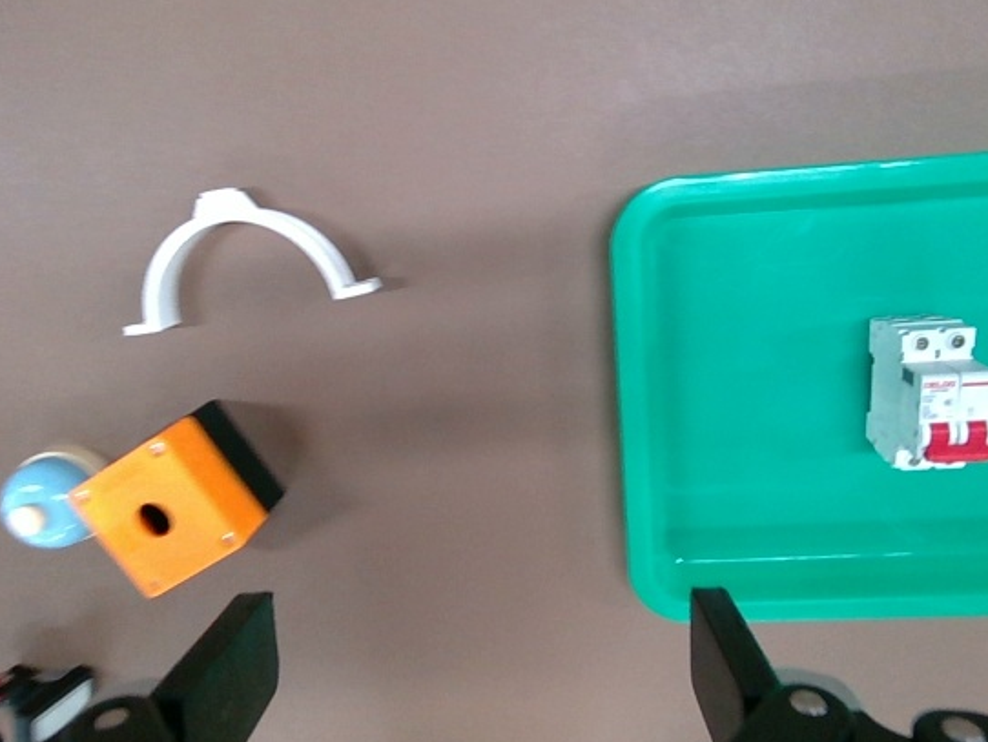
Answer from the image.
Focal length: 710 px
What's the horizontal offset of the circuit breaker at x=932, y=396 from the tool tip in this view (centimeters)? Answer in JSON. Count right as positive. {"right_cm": 20.6}
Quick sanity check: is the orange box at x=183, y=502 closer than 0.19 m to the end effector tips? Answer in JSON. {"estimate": false}
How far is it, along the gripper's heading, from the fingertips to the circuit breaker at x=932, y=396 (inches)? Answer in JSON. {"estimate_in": 6.8}
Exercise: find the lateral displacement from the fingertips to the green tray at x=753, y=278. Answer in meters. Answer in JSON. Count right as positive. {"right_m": 0.138}
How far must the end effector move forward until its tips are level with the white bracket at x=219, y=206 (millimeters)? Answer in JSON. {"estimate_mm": 246}
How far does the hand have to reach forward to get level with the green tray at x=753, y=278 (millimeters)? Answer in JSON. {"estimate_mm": 237}
